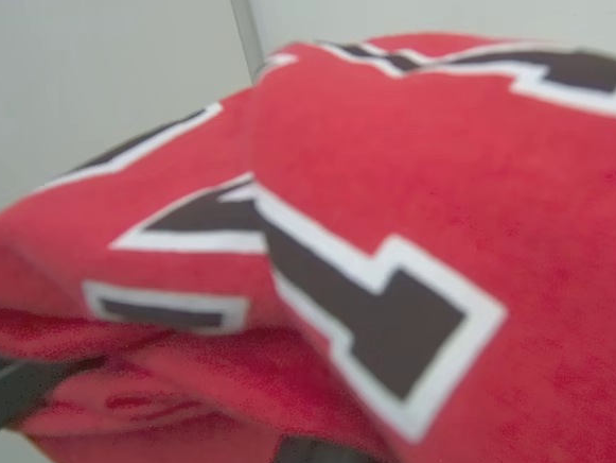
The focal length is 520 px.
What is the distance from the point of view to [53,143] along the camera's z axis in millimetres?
618

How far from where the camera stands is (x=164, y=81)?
2.301 feet

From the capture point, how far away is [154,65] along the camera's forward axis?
2.270 ft

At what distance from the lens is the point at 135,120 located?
681 mm

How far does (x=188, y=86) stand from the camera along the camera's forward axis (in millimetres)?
727

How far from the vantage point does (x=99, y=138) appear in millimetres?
652

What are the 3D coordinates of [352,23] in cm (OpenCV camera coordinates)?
(5.8, -25.9, 64.6)

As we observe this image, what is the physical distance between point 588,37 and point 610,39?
0.77 inches

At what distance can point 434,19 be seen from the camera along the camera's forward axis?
0.565m

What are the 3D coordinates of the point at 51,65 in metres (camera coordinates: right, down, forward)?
(-0.276, -0.182, 0.610)

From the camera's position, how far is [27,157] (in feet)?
1.980

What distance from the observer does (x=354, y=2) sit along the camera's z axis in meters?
0.631

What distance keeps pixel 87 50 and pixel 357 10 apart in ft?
1.040

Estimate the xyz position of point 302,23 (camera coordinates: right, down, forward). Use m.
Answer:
(-0.004, -0.277, 0.700)
